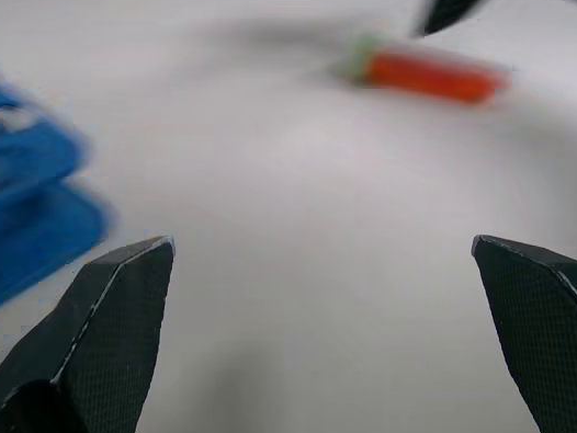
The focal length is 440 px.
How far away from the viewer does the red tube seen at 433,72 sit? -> 31.5 cm
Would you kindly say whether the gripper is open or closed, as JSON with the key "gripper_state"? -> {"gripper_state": "open"}
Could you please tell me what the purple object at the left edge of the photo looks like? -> The object at the left edge is actually blue, and it looks blurry with rounded corners.
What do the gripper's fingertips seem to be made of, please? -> Dark, textured rubber or plastic
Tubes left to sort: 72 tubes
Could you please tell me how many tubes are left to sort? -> There are 72 tubes left to sort.
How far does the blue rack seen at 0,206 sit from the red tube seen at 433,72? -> 28.2 cm
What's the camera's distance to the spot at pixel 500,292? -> 9.1 cm
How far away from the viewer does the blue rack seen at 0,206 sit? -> 15.5 cm
